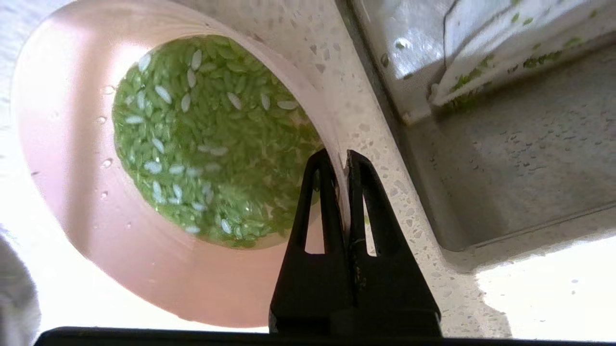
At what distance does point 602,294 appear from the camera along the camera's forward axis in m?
0.169

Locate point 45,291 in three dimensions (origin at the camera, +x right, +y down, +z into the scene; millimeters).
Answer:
(-178, 80, 210)

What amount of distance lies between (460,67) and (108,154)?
0.314m

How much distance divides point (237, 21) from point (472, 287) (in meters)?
0.185

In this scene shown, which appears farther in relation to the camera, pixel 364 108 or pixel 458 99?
pixel 458 99

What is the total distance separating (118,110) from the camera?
0.513ft

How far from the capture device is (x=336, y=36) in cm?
13.4

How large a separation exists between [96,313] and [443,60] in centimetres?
37.6

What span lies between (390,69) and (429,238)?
22.8 cm

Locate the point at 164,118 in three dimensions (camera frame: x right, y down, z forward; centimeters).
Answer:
(-7.1, -2.7, 15.2)

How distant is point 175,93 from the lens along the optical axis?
0.482 ft

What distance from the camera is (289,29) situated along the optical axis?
0.134 m

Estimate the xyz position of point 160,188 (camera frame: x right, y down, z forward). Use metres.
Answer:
(-0.080, 0.008, 0.168)

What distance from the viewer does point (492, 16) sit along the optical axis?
11.82 inches

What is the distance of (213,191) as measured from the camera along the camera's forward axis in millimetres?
163

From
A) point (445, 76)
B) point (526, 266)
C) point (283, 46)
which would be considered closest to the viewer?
point (283, 46)

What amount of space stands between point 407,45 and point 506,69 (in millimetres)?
102

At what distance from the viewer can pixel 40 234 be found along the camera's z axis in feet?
0.635

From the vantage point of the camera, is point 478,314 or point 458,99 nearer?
point 478,314

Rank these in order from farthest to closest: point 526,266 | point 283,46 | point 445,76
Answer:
point 445,76, point 526,266, point 283,46

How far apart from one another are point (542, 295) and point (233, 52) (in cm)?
20.8

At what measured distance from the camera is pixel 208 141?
153mm

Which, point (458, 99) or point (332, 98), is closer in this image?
point (332, 98)
